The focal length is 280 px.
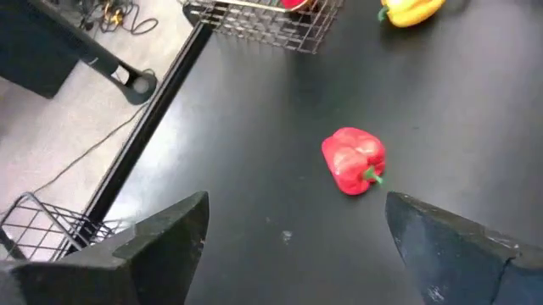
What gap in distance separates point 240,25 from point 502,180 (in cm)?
48.9

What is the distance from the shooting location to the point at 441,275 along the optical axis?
0.251 feet

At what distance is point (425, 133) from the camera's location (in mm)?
351

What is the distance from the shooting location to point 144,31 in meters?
2.159

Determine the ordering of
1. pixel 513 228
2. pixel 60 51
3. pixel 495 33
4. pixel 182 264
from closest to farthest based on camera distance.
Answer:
pixel 182 264 < pixel 513 228 < pixel 495 33 < pixel 60 51

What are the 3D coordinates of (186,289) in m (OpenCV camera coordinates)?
(-0.028, 0.043, 0.088)

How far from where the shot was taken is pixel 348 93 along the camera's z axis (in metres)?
0.408

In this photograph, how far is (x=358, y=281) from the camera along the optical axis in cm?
31.9

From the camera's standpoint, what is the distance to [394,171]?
34.8 cm

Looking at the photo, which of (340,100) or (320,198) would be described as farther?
(340,100)

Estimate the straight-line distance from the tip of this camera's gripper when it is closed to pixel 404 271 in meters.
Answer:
0.265

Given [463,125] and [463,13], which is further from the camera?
[463,13]

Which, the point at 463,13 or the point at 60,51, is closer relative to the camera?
the point at 463,13

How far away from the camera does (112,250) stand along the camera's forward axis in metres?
0.062

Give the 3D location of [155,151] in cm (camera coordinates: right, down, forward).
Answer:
(-21.5, -0.9, 49.8)

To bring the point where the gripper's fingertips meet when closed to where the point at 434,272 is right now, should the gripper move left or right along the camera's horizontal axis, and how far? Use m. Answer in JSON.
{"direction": "right", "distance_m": 0.037}

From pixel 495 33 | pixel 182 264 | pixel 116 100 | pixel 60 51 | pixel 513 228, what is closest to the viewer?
pixel 182 264

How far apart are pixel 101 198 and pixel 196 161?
19.1 centimetres

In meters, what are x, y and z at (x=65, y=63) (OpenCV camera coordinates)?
(-1.728, -0.765, 2.256)

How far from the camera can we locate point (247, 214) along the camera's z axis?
395 millimetres

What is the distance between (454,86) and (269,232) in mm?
314

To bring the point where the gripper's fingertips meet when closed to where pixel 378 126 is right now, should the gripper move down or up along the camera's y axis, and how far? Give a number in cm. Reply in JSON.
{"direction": "up", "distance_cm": 5.9}

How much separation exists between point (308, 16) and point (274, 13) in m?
0.070

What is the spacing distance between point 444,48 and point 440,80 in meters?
0.053

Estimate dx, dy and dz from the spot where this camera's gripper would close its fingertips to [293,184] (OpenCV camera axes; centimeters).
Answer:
(1.8, 2.1, 27.8)

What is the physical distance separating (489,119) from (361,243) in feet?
0.716

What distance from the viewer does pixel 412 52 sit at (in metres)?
0.397
